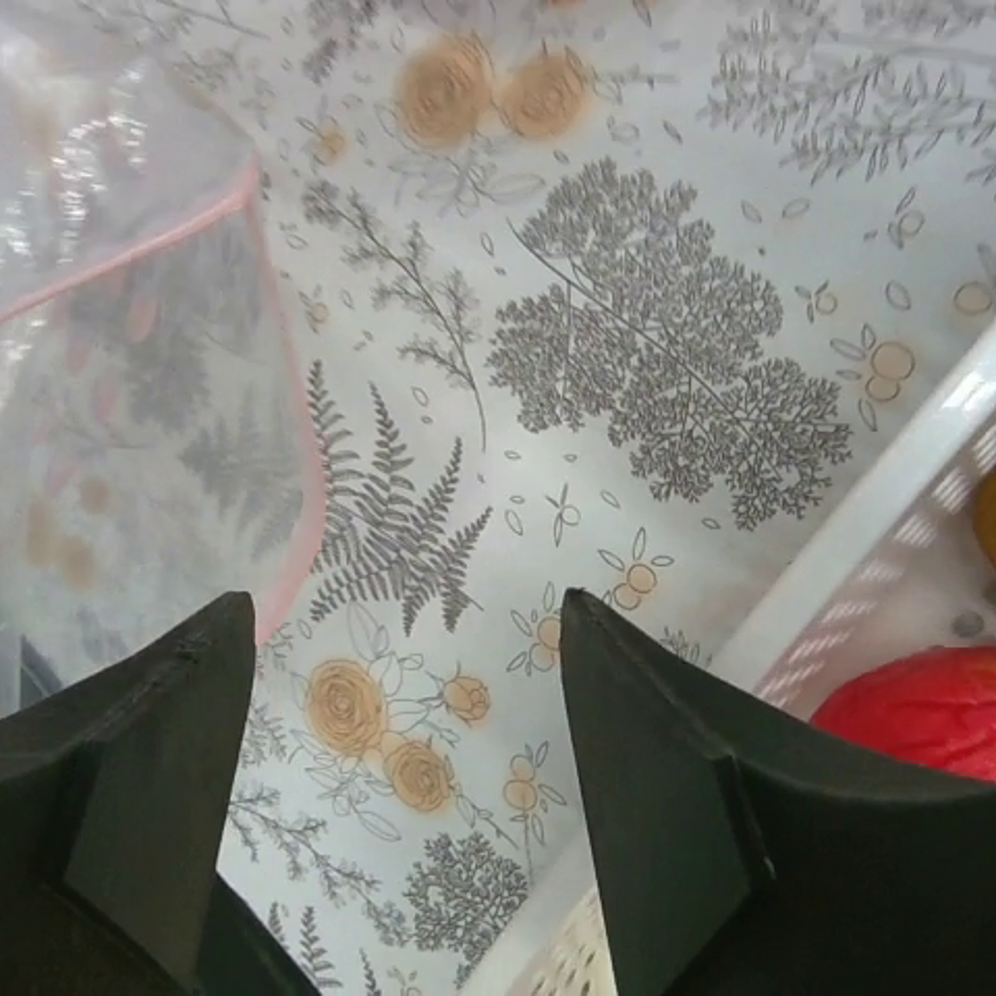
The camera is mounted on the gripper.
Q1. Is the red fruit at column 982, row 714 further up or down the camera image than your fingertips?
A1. The red fruit at column 982, row 714 is further down in the camera image.

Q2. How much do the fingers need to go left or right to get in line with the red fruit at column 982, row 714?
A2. 11.9cm to the right, more or less.

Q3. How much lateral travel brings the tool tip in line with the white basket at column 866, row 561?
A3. Approximately 9.2cm to the right.

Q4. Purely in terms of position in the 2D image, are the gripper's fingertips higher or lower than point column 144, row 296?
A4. The gripper's fingertips are lower in the 2D image.

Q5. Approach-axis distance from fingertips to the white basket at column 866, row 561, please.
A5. About 1.5cm.

